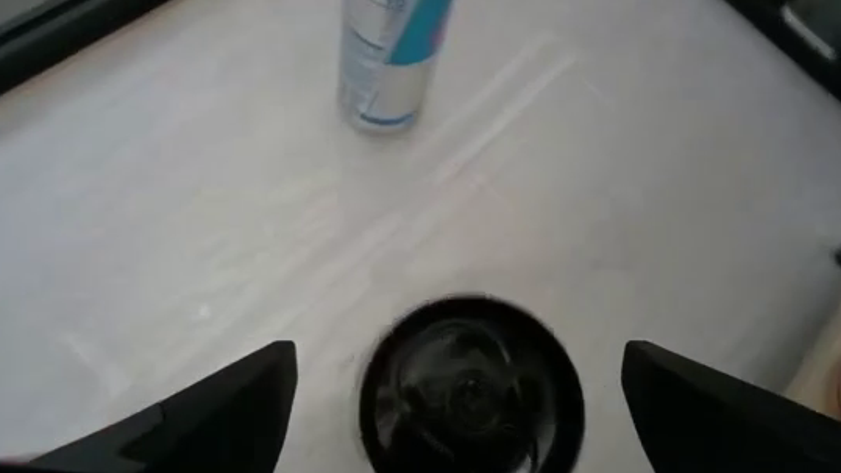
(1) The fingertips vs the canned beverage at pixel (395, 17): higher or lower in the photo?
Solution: lower
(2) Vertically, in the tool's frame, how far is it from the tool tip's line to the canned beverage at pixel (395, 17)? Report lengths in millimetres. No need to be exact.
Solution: 85 up
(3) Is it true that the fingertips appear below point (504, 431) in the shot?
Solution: no
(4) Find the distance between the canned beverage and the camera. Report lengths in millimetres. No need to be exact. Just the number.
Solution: 220
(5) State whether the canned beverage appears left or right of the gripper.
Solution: left
